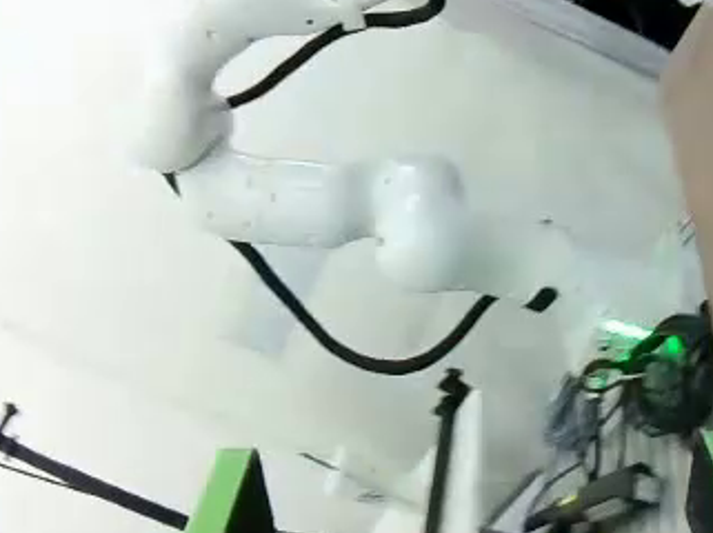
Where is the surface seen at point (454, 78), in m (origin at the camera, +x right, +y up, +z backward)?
(0.243, 0.476, -1.983)

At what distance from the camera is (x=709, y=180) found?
2.309 feet

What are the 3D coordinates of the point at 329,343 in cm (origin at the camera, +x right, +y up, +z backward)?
(-3.6, -10.2, -106.3)

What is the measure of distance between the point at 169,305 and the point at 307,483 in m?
0.836

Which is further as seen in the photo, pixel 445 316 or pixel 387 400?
pixel 387 400

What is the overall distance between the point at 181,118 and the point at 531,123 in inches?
51.32

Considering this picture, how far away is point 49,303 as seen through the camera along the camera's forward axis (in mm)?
2900

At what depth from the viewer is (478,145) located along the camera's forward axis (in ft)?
6.850

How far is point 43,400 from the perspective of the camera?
9.672 ft

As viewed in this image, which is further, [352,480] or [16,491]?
[16,491]

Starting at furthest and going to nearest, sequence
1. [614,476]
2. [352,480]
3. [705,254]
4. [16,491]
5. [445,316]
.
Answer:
1. [16,491]
2. [445,316]
3. [352,480]
4. [614,476]
5. [705,254]

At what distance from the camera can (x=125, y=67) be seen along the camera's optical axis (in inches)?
85.24

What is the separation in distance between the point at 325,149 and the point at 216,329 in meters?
0.872

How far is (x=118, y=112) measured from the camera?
2.265 meters

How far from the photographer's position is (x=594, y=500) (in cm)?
89.7

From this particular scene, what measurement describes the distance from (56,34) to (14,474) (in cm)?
156.6

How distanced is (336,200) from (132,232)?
1.759m

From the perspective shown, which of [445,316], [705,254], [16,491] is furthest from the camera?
[16,491]

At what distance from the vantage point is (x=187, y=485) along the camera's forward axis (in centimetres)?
296.5

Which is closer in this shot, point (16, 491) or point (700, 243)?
point (700, 243)

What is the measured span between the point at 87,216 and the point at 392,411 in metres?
1.248

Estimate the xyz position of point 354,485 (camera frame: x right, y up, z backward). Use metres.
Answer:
(-0.010, -0.399, -1.432)

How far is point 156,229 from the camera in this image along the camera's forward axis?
2522mm
